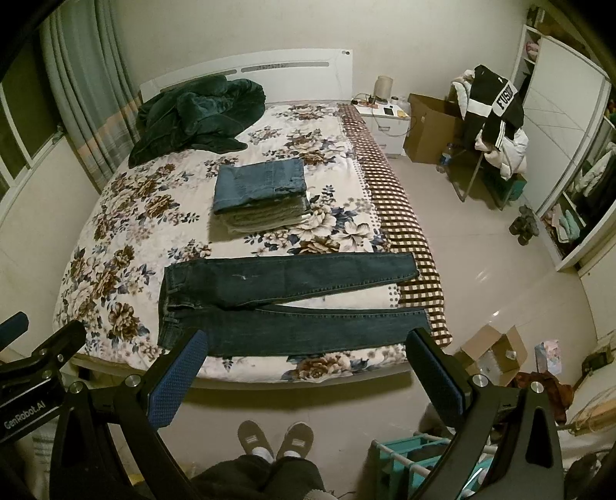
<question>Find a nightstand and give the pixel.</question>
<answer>[385, 115]</answer>
